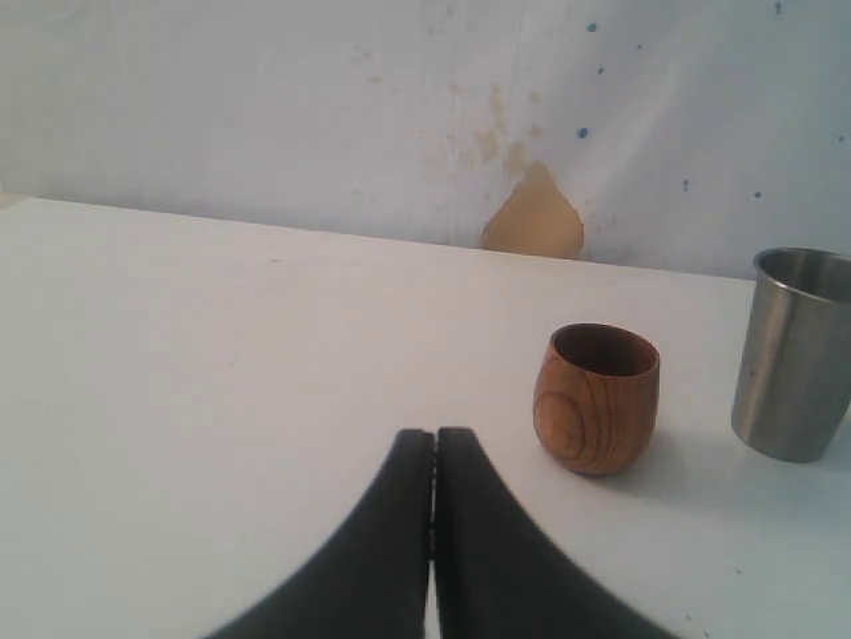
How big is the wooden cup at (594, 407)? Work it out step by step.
True span ≈ 7.7 cm
Opposite edges: (588, 473), (603, 325)
Span in pixels = √((603 - 588)² + (473 - 325)²) = 149 px
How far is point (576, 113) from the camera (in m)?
0.556
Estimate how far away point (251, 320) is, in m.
0.475
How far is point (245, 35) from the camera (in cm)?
58.0
